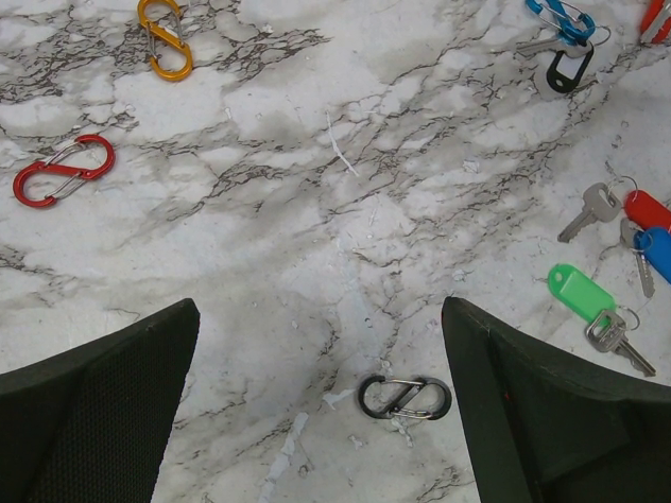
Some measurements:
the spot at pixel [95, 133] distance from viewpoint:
22.3 centimeters.
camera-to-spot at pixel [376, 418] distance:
21.7 centimeters.
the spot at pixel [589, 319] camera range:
24.9 centimeters.
